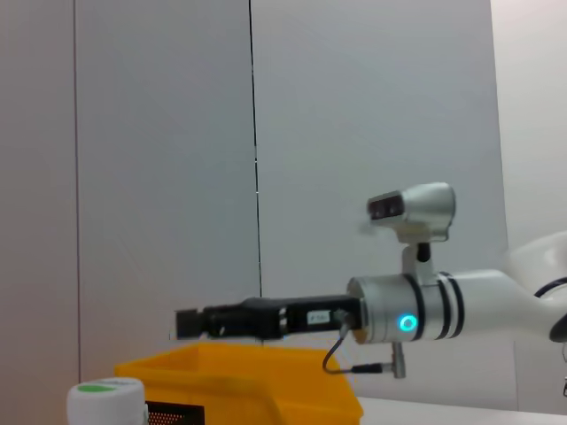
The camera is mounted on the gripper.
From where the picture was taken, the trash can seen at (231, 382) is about 48.7 cm away.
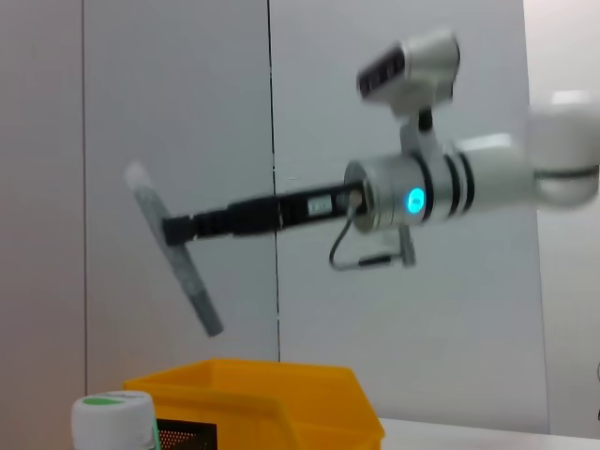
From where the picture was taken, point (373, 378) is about 87.3 cm away.
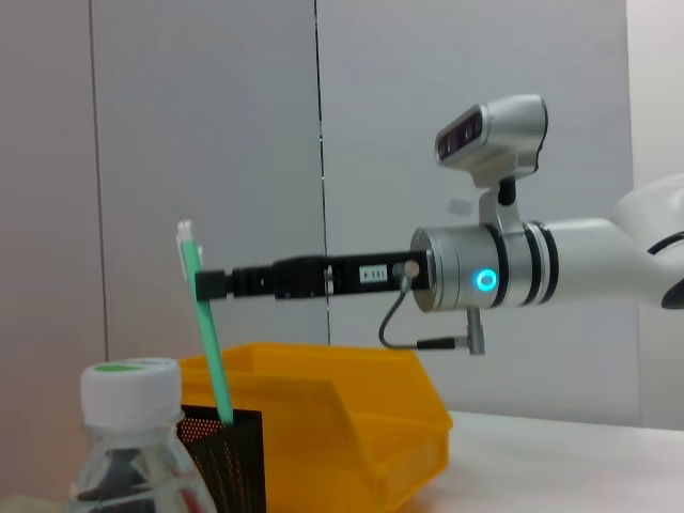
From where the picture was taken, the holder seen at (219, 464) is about 38.6 cm away.
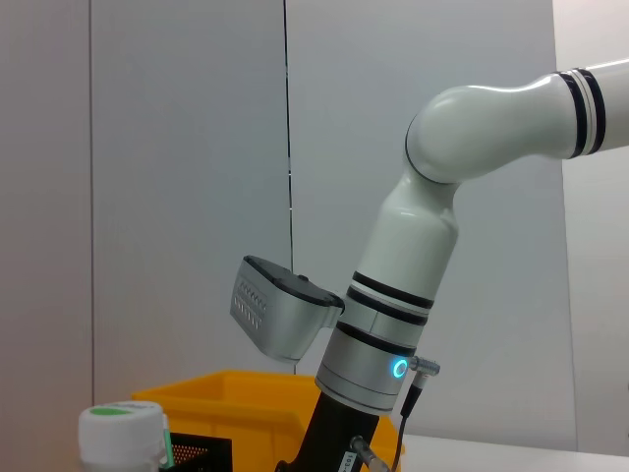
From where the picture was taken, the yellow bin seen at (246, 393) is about 65.3 cm away.
